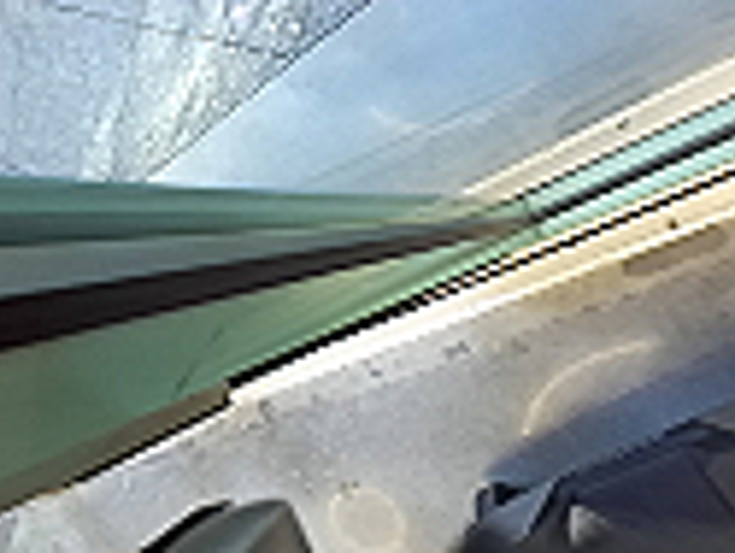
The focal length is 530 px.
Comparing the point at (373, 373) and the point at (585, 350), the more distant object is the point at (373, 373).
The point at (49, 414) sits 141 mm from the camera.
Along the camera's viewing axis, the point at (479, 355) is 1142 mm out.
The distance from the camera to the point at (526, 414) is 1108 mm.
As far as I can tell, the point at (602, 432) is 1052 mm from the camera.
